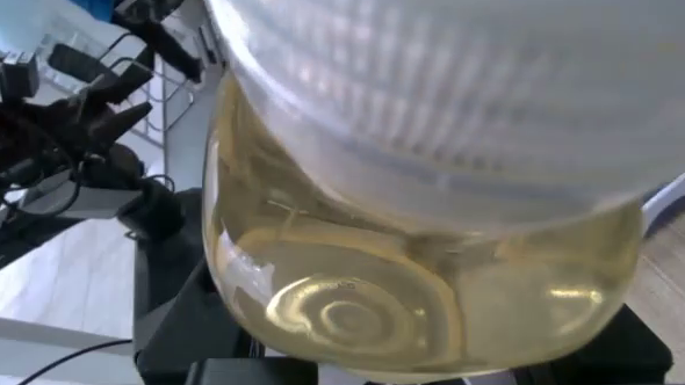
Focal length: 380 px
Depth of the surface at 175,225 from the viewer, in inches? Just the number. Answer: 23.9
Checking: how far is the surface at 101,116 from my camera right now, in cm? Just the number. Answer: 49.2
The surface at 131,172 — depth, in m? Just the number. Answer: 0.535
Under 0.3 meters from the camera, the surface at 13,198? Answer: no
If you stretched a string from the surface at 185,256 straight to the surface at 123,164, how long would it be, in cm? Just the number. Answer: 16.3
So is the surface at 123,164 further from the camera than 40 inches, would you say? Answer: no
